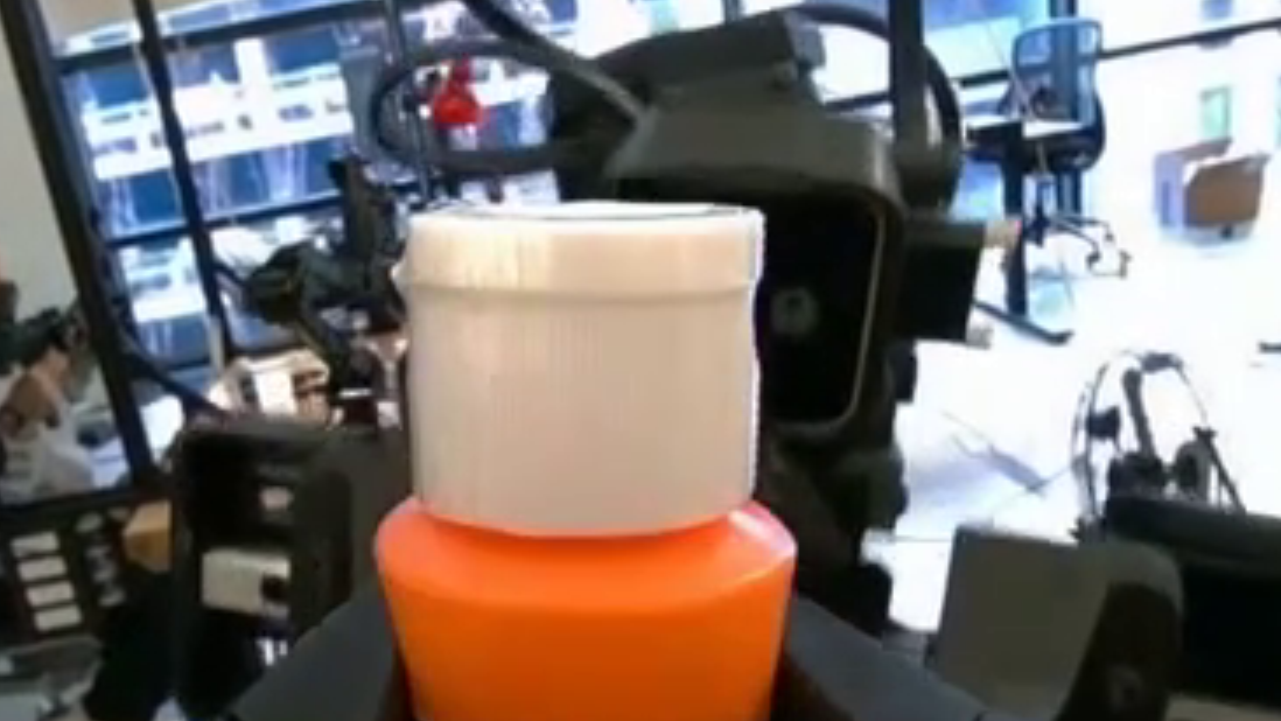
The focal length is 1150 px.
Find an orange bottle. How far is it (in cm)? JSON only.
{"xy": [586, 561], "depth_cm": 8.0}
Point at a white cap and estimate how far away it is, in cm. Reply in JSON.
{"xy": [579, 302], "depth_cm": 7.7}
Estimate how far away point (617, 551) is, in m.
0.081
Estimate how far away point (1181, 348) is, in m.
3.957
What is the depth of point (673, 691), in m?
0.079
